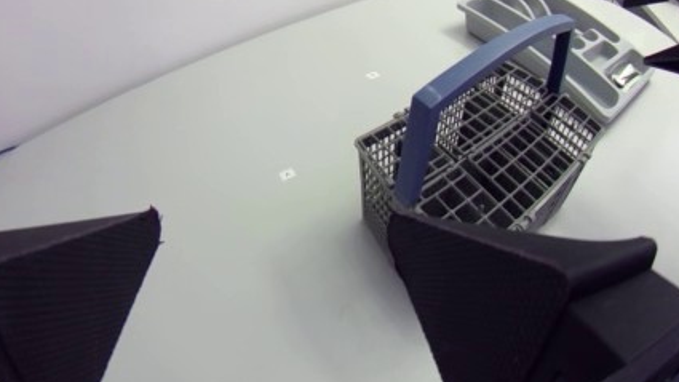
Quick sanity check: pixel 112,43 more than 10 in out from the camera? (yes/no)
Yes
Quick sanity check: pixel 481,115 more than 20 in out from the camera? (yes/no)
No
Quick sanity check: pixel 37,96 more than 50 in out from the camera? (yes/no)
No
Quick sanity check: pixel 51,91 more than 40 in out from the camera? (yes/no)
No
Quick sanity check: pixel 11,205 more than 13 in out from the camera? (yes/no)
Yes
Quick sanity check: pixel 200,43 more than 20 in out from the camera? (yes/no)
Yes
